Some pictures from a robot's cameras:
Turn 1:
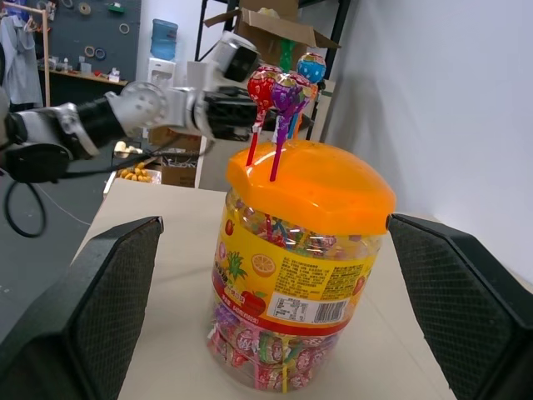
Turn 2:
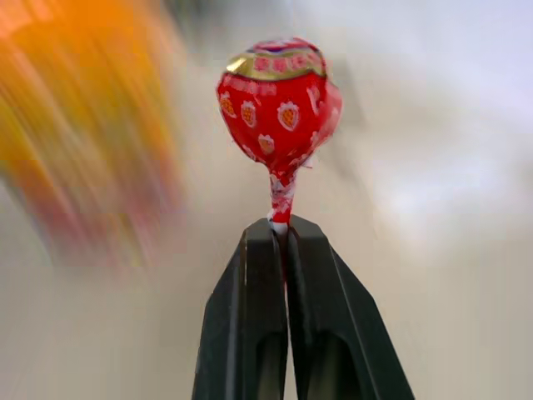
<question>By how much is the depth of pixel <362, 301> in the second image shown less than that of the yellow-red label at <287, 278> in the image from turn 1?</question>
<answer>178 millimetres</answer>
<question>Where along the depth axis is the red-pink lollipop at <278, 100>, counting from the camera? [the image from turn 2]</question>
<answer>74 millimetres</answer>
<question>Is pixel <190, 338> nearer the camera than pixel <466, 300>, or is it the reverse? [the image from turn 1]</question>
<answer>Pixel <466, 300></answer>
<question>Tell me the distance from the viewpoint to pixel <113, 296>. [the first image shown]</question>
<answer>67 millimetres</answer>
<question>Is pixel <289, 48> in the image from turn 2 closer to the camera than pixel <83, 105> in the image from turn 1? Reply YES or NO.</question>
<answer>YES</answer>
